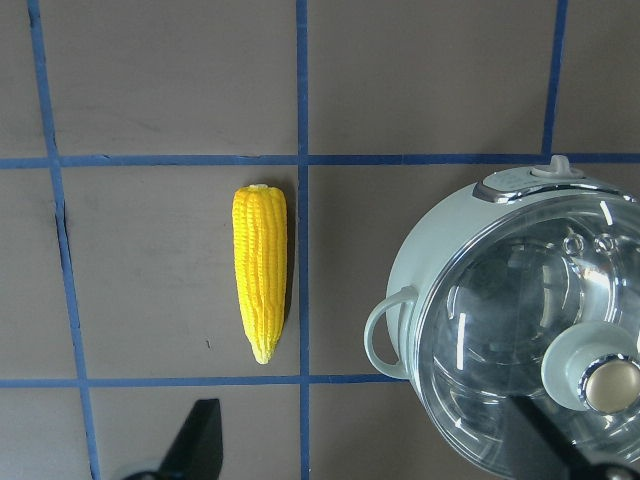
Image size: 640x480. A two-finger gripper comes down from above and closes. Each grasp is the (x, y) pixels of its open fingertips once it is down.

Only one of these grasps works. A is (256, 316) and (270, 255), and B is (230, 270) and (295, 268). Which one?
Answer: B

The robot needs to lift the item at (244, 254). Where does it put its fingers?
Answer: [[228, 275], [297, 275]]

